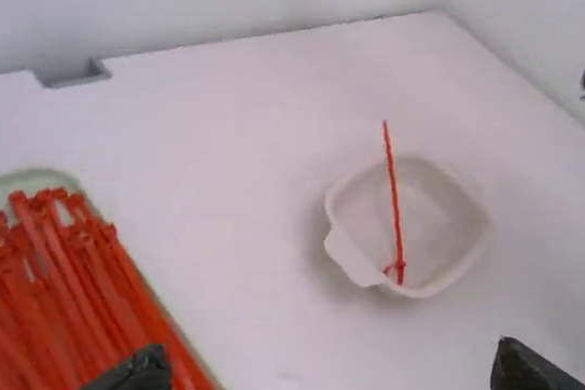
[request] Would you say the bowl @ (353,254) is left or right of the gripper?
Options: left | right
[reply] right
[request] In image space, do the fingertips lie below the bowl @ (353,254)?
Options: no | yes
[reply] yes
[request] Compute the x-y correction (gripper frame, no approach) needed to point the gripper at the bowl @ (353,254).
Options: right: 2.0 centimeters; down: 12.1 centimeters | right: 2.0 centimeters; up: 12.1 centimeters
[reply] right: 2.0 centimeters; down: 12.1 centimeters
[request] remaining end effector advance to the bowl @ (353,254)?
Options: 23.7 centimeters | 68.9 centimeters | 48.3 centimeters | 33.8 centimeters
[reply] 23.7 centimeters
